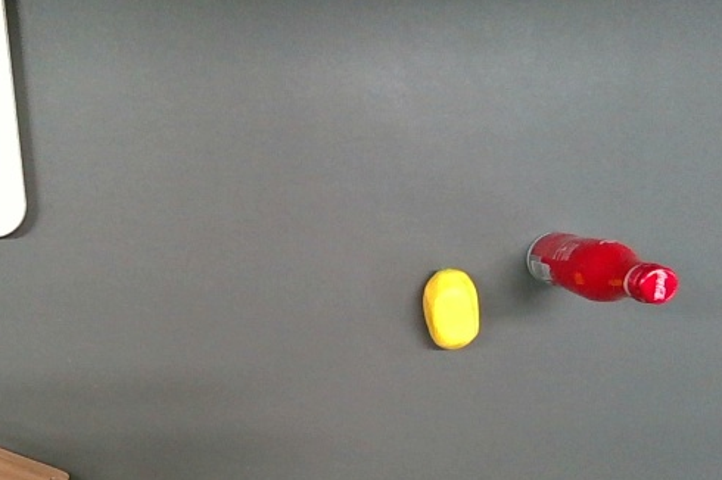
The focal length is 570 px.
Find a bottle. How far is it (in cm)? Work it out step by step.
Location: (600, 270)
Endpoints: (597, 299), (607, 241)
Apparent span = sqrt((607 - 597)^2 + (299 - 241)^2) = 59 px
Real span ≈ 4.9 cm
Distance from the camera = focal length * real span / apparent span = 570 * 4.9 / 59 = 47.3 cm
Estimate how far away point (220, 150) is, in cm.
55.8
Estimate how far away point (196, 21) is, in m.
0.53
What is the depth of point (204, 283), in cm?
58.5
